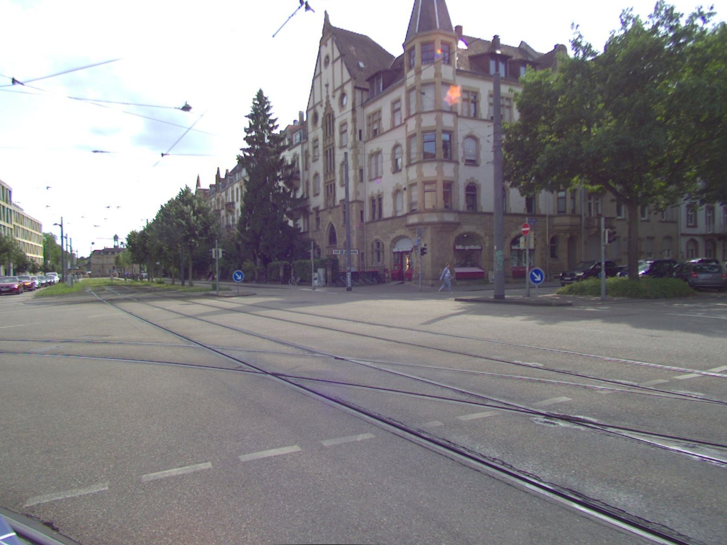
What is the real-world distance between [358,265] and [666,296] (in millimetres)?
21460

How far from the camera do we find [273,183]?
159ft

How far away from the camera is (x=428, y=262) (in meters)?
33.9

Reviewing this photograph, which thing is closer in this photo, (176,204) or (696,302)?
(696,302)

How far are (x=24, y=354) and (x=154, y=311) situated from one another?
359 inches

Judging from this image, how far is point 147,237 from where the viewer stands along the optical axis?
2035 inches

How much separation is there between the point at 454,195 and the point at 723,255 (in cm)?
3600

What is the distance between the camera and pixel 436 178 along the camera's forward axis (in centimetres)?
3355

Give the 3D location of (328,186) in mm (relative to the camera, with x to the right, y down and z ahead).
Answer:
(-3570, -8283, 44844)

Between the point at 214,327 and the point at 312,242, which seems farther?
the point at 312,242

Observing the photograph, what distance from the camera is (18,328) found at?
1218 cm

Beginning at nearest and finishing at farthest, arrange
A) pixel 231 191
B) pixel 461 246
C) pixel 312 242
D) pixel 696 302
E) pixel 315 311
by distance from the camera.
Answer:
pixel 315 311, pixel 696 302, pixel 461 246, pixel 312 242, pixel 231 191

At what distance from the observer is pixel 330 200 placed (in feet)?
145

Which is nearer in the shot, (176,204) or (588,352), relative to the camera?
(588,352)

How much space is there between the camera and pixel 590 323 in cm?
1160

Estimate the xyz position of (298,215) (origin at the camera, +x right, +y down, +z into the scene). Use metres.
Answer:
(-7.39, -6.23, 51.01)

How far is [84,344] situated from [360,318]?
7.21 meters

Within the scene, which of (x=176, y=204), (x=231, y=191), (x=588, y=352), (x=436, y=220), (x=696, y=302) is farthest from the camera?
(x=231, y=191)

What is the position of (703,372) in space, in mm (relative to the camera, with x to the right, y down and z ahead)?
(4436, 1270, 6313)

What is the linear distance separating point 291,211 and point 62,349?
4716cm

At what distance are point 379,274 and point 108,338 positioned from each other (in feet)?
99.1

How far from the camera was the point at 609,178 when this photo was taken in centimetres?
2323

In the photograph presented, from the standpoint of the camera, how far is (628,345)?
27.0ft
